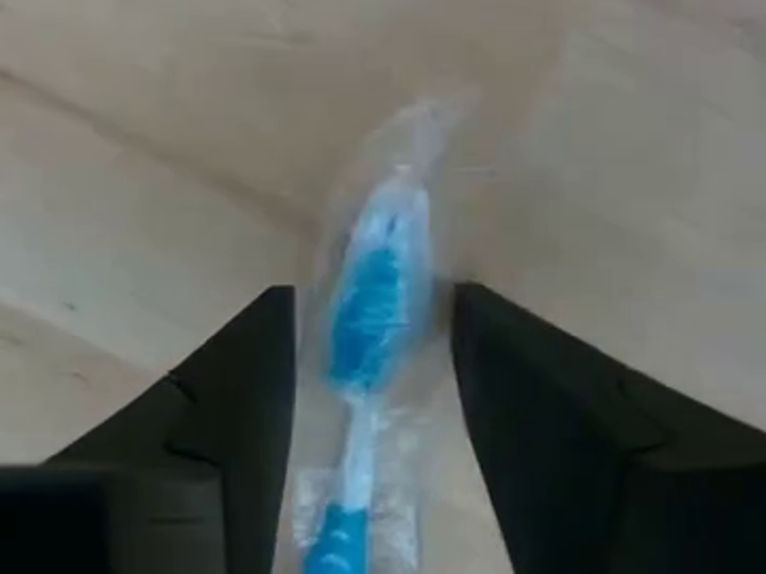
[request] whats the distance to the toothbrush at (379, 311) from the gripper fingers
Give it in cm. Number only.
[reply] 0.6
